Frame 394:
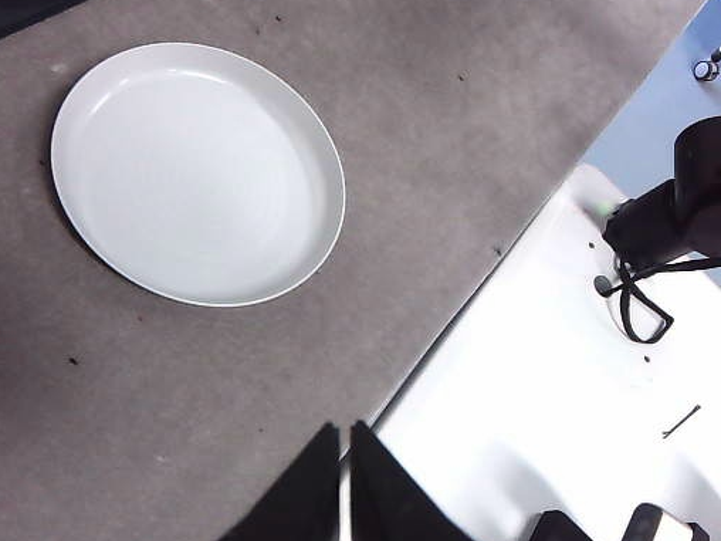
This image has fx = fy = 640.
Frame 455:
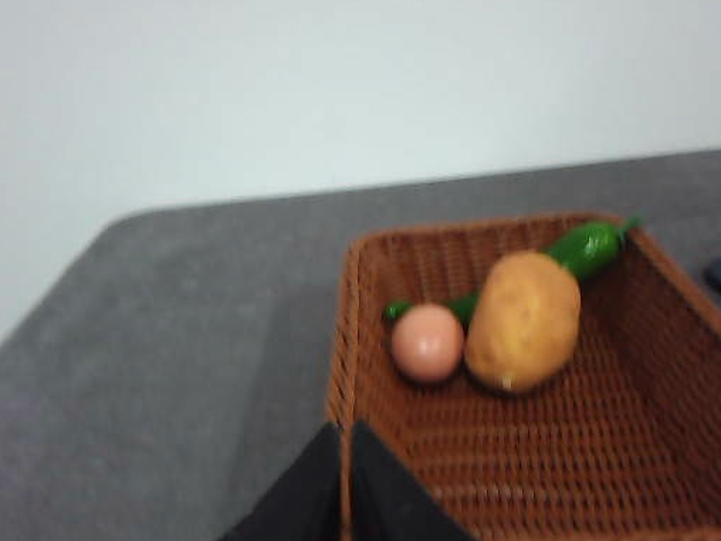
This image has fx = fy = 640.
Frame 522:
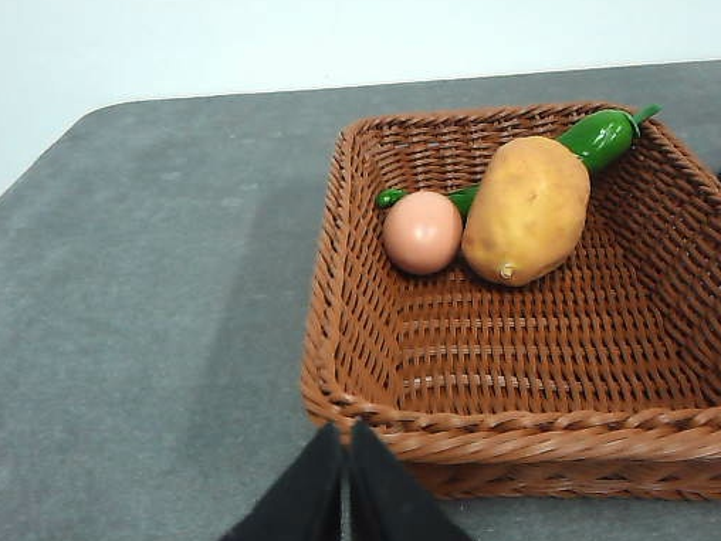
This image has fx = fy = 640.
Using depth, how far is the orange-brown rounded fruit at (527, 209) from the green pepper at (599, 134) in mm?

108 mm

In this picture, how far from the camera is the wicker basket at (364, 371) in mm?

261 mm

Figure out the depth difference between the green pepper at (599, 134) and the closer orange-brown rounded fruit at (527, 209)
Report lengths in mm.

74 mm

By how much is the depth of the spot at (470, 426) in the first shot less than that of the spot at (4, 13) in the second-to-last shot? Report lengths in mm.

202 mm

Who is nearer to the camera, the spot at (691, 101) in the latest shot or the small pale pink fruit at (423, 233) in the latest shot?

The small pale pink fruit at (423, 233) in the latest shot

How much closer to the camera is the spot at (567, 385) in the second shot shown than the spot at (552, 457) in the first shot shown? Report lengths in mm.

96 mm

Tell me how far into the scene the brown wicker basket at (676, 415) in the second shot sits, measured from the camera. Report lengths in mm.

326 mm

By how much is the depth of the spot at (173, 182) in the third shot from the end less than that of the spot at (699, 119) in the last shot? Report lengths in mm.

156 mm

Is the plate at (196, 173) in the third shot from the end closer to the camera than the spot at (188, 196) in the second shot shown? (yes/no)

Yes

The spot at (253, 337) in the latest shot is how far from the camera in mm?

341 mm

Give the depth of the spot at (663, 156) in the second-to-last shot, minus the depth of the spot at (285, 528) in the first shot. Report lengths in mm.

661 mm

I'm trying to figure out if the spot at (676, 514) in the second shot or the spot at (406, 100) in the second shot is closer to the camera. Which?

The spot at (676, 514) in the second shot

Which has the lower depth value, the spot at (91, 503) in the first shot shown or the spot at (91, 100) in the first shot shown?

The spot at (91, 503) in the first shot shown

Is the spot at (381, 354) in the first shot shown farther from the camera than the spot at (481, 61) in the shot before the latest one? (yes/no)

No

